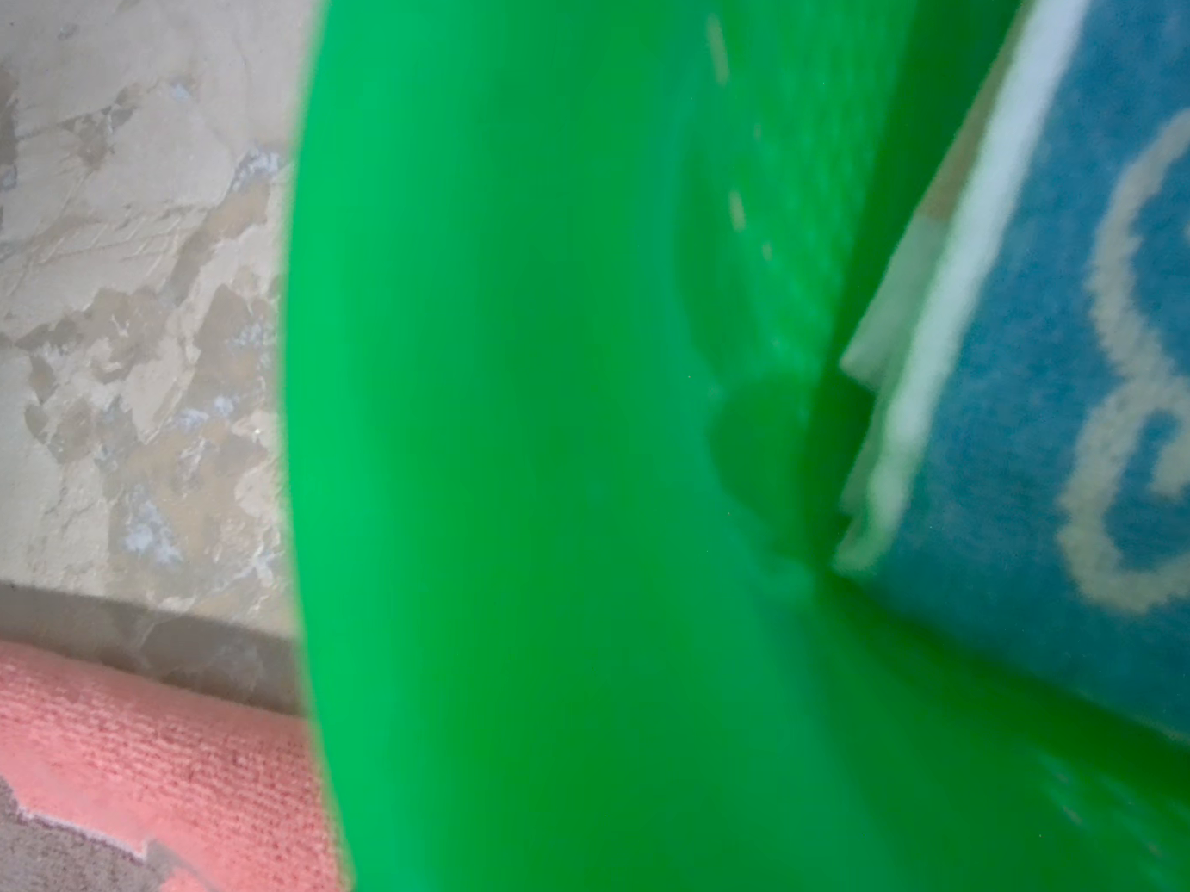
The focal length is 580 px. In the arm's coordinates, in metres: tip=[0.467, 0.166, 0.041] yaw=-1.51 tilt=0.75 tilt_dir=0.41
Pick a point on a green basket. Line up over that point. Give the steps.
Green basket: pixel (685, 790)
Going straight down, the gripper lands at: (574, 794)
Error right in the picture ≈ 0.025 m
Error up in the picture ≈ 0.011 m
Picture right, in the arm's axes = (cos(yaw), sin(yaw)) = (cos(-1.51), sin(-1.51)) = (0.061, -0.998)
Picture up, in the arm's axes = (-sin(yaw), cos(yaw)) = (0.998, 0.061)
Move = error right * picture right + error up * picture up = 0.025 * (0.061, -0.998) + 0.011 * (0.998, 0.061) = (0.013, -0.024) m
New position = tip + move = (0.467, 0.166) + (0.013, -0.024) = (0.480, 0.142) m
Length of the move = sqrt(0.013^2 + (-0.024)^2) = 0.027 m
Lined up before moving (within 0.02 m)? 0.027 >= 0.02, so no
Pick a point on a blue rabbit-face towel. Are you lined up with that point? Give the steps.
Blue rabbit-face towel: pixel (1116, 492)
Going straight down, the gripper lands at: (574, 794)
Error right in the picture ≈ 0.078 m
Error up in the picture ≈ 0.043 m
Picture right, in the arm's axes = (cos(yaw), sin(yaw)) = (cos(-1.51), sin(-1.51)) = (0.061, -0.998)
Picture up, in the arm's axes = (-sin(yaw), cos(yaw)) = (0.998, 0.061)
Move = error right * picture right + error up * picture up = 0.078 * (0.061, -0.998) + 0.043 * (0.998, 0.061) = (0.048, -0.075) m
New position = tip + move = (0.467, 0.166) + (0.048, -0.075) = (0.515, 0.091) m
Length of the move = sqrt(0.048^2 + (-0.075)^2) = 0.089 m
Lined up (within 0.02 m)? 0.089 >= 0.02, so no
